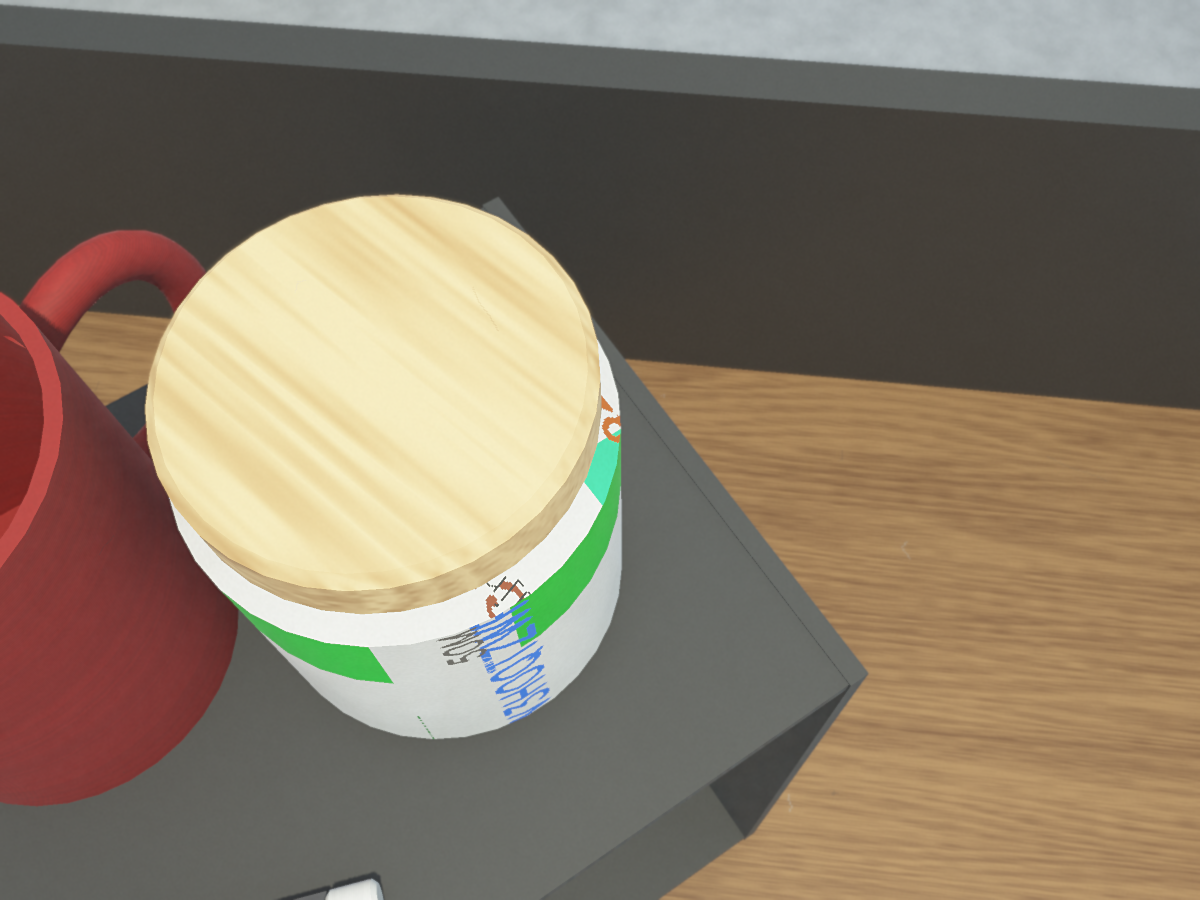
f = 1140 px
the jar seen at (398,458), width
(in inches) Digits only.
3.0

What is the distance between the jar seen at (398,458) and the mug seen at (93,553), measured point to point (inches)? Digits only.
2.4

